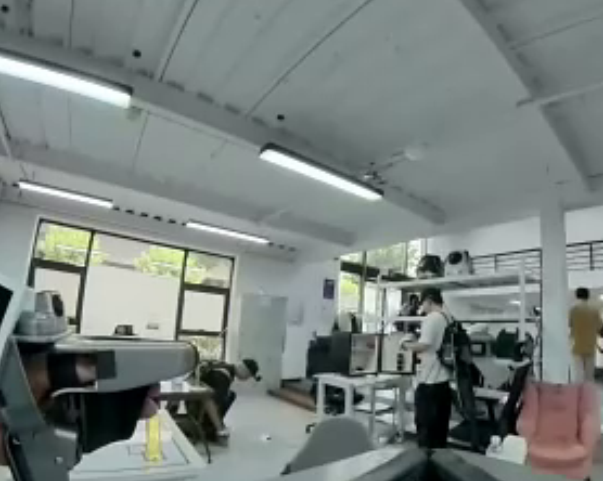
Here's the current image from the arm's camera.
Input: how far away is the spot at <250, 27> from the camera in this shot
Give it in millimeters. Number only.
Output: 1979
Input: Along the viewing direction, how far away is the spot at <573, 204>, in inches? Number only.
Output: 102.6
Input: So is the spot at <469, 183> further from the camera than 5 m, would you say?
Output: no
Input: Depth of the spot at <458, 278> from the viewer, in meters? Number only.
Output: 3.120
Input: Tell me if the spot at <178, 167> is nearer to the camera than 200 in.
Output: yes
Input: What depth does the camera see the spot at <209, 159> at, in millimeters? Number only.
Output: 3786
